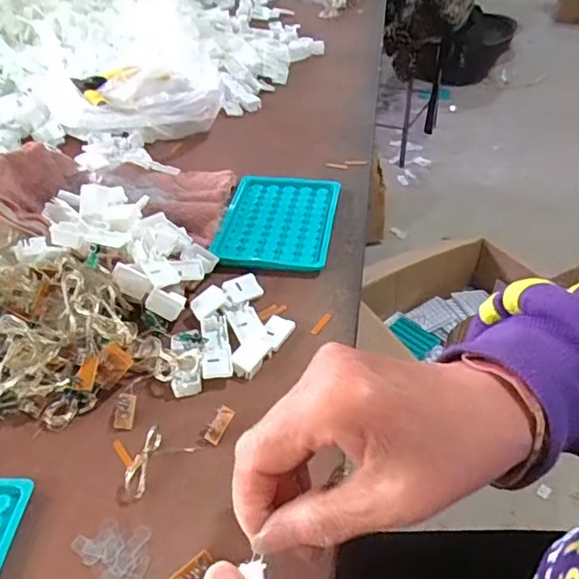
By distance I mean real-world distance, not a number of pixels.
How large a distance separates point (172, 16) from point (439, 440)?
2.371 ft

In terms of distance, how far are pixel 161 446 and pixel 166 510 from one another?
3.9cm

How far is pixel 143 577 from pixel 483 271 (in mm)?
1269

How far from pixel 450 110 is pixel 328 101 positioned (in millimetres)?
1710

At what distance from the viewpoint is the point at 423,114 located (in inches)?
76.60

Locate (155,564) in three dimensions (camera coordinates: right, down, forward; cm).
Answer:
(-6.7, 13.9, 28.3)

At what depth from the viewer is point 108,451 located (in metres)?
0.34

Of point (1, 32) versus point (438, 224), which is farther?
point (438, 224)

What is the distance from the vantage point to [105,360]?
36.3 cm

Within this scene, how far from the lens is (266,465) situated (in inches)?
7.99

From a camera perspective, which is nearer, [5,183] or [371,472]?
[371,472]

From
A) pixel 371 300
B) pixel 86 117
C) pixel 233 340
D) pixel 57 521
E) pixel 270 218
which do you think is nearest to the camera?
pixel 57 521

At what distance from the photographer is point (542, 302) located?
0.866 feet

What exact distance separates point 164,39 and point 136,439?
57.2 centimetres

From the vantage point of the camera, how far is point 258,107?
0.68 metres

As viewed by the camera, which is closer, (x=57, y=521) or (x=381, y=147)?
(x=57, y=521)

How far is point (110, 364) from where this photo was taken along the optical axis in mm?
363

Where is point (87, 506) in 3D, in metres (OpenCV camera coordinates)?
(-0.112, 0.120, 0.310)

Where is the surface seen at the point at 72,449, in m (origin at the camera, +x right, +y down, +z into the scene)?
(-0.131, 0.097, 0.339)

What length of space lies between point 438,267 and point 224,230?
975 mm

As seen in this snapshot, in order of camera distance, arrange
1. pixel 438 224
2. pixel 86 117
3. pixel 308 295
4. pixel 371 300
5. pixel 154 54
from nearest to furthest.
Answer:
pixel 308 295, pixel 86 117, pixel 154 54, pixel 371 300, pixel 438 224

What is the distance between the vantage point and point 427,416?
8.05 inches

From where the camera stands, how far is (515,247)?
69.16 inches
